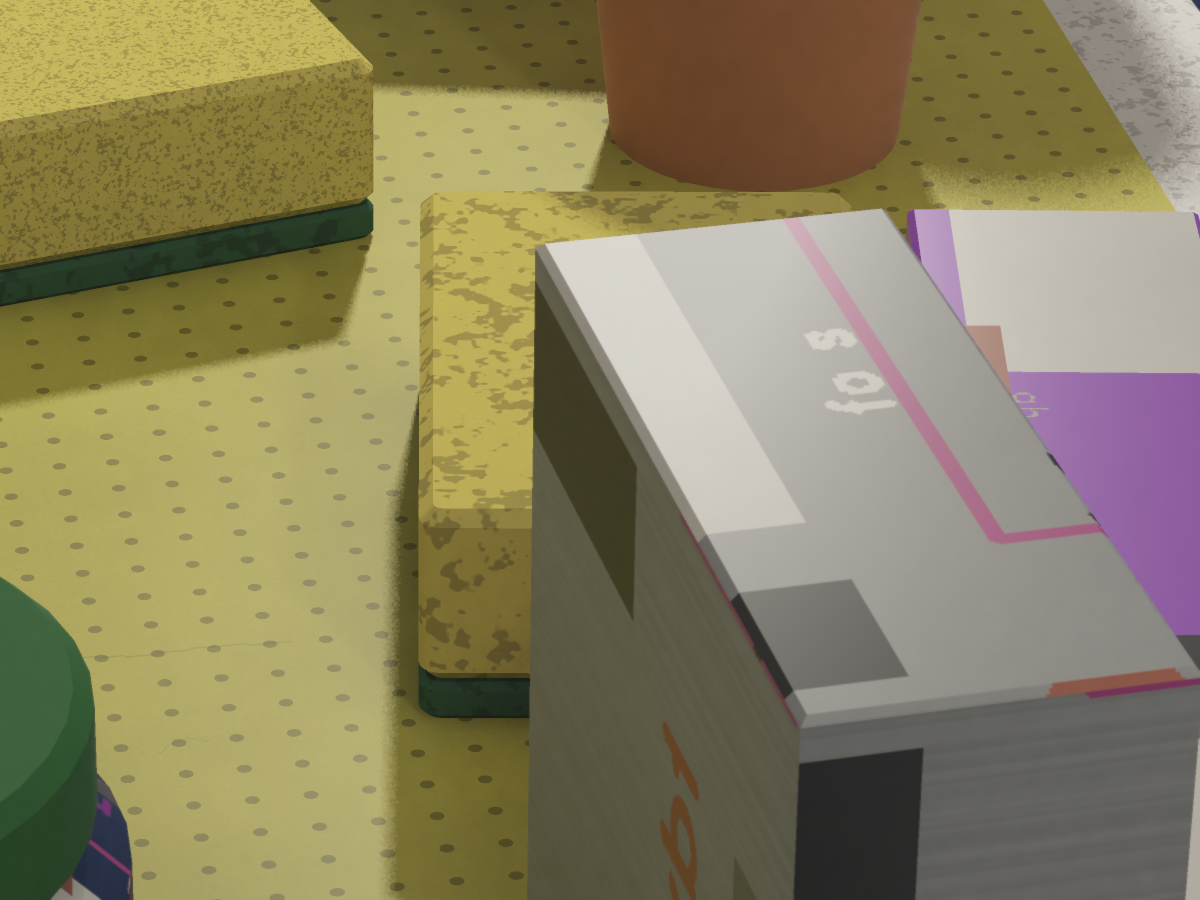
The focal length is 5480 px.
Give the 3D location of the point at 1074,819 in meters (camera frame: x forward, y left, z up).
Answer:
(0.481, -0.042, -0.032)

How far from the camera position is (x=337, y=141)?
0.890 metres

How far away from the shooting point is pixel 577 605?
1.793ft

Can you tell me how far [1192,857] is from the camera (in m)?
0.579

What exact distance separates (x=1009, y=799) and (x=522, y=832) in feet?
0.897

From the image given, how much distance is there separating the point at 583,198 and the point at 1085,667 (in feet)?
1.218

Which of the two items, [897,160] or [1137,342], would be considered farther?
[897,160]

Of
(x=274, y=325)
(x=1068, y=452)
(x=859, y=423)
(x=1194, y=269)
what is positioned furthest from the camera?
(x=274, y=325)

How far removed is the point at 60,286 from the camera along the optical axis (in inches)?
34.66

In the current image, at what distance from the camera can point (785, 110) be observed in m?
0.910

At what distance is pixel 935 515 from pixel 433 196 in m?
0.348

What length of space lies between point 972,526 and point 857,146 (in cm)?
42.7

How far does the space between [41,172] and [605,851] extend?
345mm

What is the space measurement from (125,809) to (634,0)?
213mm

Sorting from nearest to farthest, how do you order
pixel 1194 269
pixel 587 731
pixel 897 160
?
1. pixel 587 731
2. pixel 1194 269
3. pixel 897 160

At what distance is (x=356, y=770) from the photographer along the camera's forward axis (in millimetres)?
760

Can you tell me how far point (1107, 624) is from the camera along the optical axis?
19.04 inches

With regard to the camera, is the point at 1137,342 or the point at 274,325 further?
the point at 274,325

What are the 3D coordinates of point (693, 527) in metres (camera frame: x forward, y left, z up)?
(0.498, -0.009, -0.007)

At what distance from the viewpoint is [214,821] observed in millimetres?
748

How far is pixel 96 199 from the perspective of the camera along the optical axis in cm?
87.6

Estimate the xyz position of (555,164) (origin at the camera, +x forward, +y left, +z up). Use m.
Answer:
(0.927, 0.008, 0.048)
